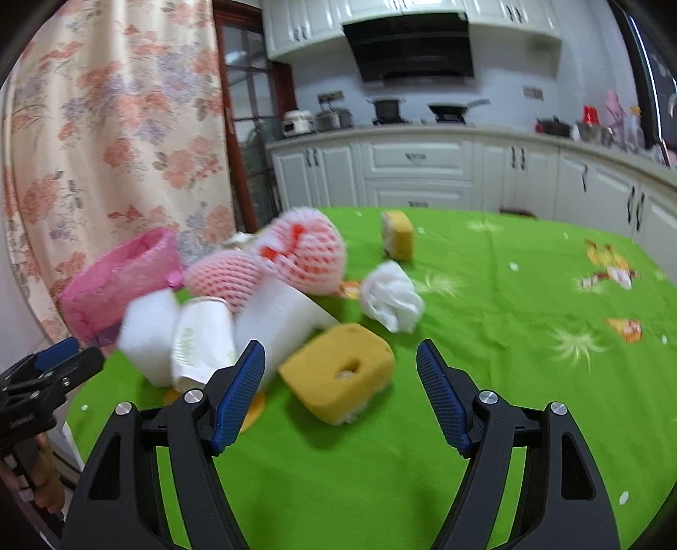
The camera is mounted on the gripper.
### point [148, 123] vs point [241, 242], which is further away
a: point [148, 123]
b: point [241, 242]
a: point [148, 123]

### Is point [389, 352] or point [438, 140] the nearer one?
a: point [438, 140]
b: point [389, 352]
b: point [389, 352]

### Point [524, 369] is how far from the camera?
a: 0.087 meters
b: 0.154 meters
b: 0.154 meters

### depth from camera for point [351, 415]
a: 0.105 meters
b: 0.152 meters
b: 0.152 meters

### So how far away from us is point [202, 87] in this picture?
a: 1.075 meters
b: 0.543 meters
b: 0.543 meters

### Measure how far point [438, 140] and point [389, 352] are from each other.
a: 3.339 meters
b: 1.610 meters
b: 1.610 meters

